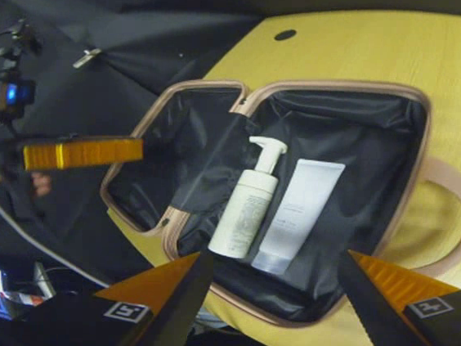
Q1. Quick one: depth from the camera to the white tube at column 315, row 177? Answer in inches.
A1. Maybe 11.4 inches.

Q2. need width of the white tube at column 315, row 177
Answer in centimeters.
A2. 4.4 centimeters

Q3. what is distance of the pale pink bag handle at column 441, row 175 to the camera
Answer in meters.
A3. It's roughly 0.191 meters from the lens.

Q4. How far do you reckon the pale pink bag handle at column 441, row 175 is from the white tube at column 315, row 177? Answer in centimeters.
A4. My estimate is 14.0 centimeters.

